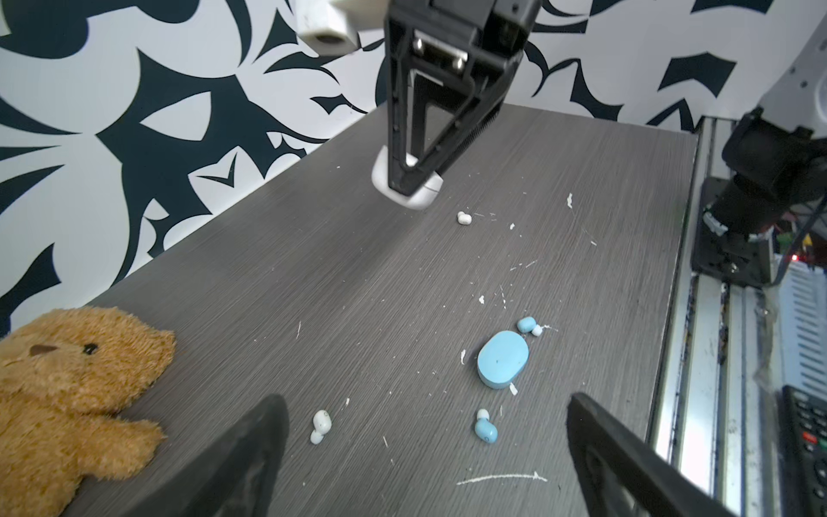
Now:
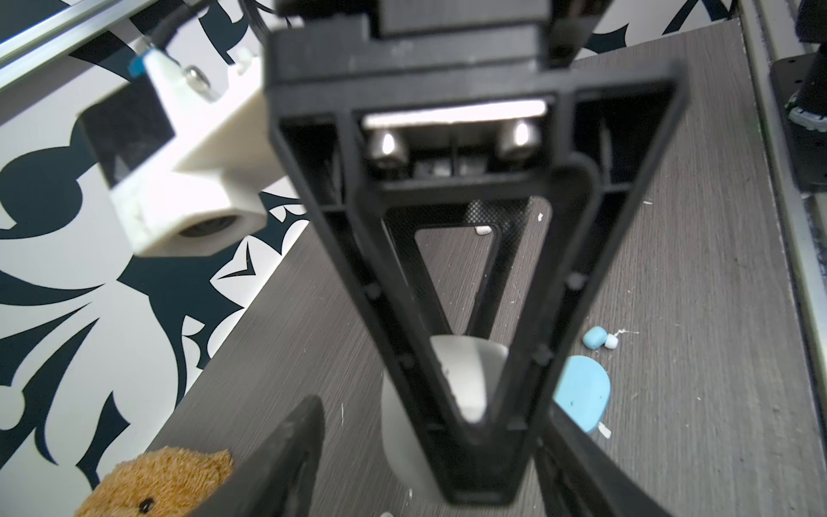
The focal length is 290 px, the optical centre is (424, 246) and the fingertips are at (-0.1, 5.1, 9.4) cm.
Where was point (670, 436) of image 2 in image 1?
[557, 402]
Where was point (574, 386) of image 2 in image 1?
[502, 349]
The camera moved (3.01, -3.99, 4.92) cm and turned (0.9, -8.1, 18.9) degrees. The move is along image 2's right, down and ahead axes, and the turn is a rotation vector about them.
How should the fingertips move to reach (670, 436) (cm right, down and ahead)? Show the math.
Match in image 1: (557, 402)
Lens distortion: small
Without the rotation = (557, 402) rotated by (-0.9, 8.1, -18.9) degrees = (662, 359)
Shift in y = 359 - 436 = -77 px
Pixels from centre = 359 - 246 = 113 px
Depth = (focal length · move down - pixels from centre · move ahead) / shift = (290 · (-3.99) - 113 · 4.92) / (-77) = (-1157.1 - 555.96) / (-77) = -1713.06 / (-77) = 22.2 cm
Right of the camera ≈ 18.8 cm
Down from the camera ≈ 13.6 cm
Offset = (right, down, depth) - fingertips = (18.8, 13.6, 22.2) - (-0.1, 5.1, 9.4) = (18.9, 8.5, 12.8) cm
Between the fingers? no
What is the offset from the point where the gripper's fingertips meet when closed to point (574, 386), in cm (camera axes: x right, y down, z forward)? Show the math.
Match in image 1: (502, 349)
Lens distortion: small
Without the rotation = (502, 349) rotated by (-0.9, 8.1, -18.9) degrees = (580, 320)
Shift in y = 320 - 386 = -66 px
Pixels from centre = 320 - 246 = 74 px
Depth = (focal length · move down - pixels from centre · move ahead) / shift = (290 · (-3.99) - 74 · 4.92) / (-66) = (-1157.1 - 364.08) / (-66) = -1521.18 / (-66) = 23.0 cm
Right of the camera ≈ 11.9 cm
Down from the camera ≈ 10.4 cm
Offset = (right, down, depth) - fingertips = (11.9, 10.4, 23.0) - (-0.1, 5.1, 9.4) = (12.0, 5.3, 13.6) cm
Between the fingers? no
